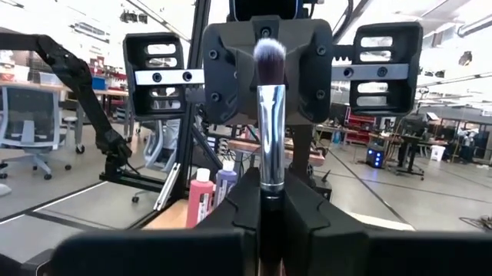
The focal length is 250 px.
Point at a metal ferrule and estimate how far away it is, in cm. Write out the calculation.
Pixel: (270, 96)
Endpoints: (270, 85), (270, 192)
Size in pixels = 192 - 85 = 107 px
True size ~ 3.6 cm
Distance = focal length * true size / size in pixels = 250 * 3.6 / 107 = 8.4 cm
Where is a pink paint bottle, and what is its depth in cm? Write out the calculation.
Pixel: (201, 185)
Endpoints: (189, 197), (211, 199)
Size in pixels = sqrt((211 - 189)**2 + (199 - 197)**2) = 22 px
True size ~ 4.6 cm
Distance = focal length * true size / size in pixels = 250 * 4.6 / 22 = 52.3 cm
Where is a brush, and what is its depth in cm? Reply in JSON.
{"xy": [269, 53], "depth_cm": 8.0}
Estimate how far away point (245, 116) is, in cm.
15.3
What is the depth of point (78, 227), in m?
1.958
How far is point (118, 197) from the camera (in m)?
2.600
